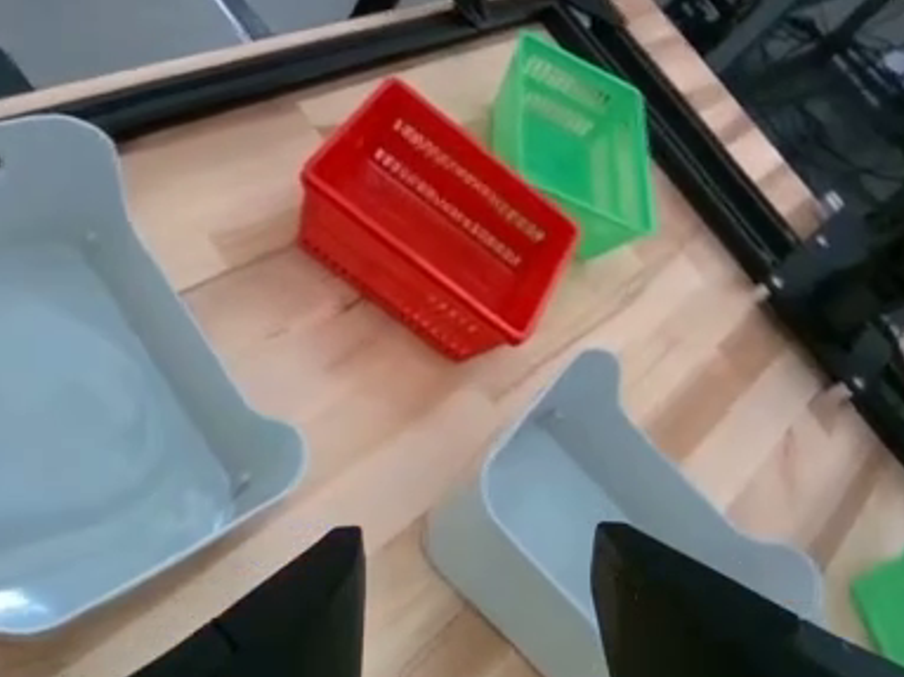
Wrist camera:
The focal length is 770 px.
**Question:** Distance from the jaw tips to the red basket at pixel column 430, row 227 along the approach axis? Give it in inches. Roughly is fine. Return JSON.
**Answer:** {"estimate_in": 17}

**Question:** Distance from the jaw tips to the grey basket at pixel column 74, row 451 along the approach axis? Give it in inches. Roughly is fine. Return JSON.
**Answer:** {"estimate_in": 9}

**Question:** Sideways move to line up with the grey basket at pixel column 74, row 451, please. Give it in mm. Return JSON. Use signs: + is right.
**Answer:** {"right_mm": -165}

